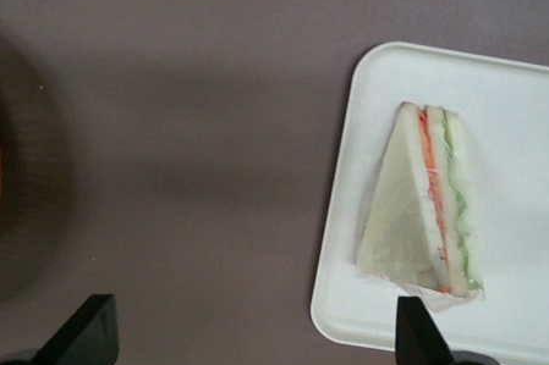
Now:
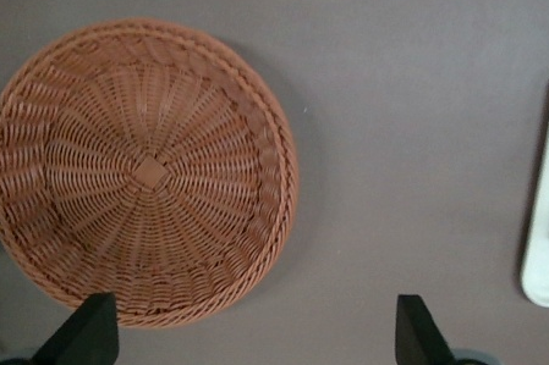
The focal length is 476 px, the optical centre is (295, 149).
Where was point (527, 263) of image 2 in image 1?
[318, 289]
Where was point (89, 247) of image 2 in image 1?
out of view
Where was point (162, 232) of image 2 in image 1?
out of view
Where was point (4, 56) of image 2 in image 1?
out of view
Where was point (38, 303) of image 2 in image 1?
out of view
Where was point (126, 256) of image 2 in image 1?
out of view
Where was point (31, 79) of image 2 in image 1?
out of view
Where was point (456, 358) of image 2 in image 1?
on the gripper
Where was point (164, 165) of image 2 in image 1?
out of view
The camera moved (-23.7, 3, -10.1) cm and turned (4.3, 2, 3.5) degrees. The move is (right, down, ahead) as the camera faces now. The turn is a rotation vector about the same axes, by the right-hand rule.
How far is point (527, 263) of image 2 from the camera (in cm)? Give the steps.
Match in image 1: (318, 289)
Lens distortion: small
Corrected for the turn = (318, 289) rotated by (-4.3, -2, -3.5) degrees = (312, 327)
Parallax in x = 312 − 527 = -215 px
Pixels from centre = 312 − 295 = 17 px
Depth = (focal length × move right − pixels from centre × move ahead) / parallax = (476 × (-23.7) − 17 × (-10.1)) / (-215) = (-11281.2 − (-171.7)) / (-215) = -11109.5 / (-215) = 51.7 cm
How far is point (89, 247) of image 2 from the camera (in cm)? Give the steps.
Match in image 1: out of view, so can't triangulate
Depth by eye ≈ 48.9 cm
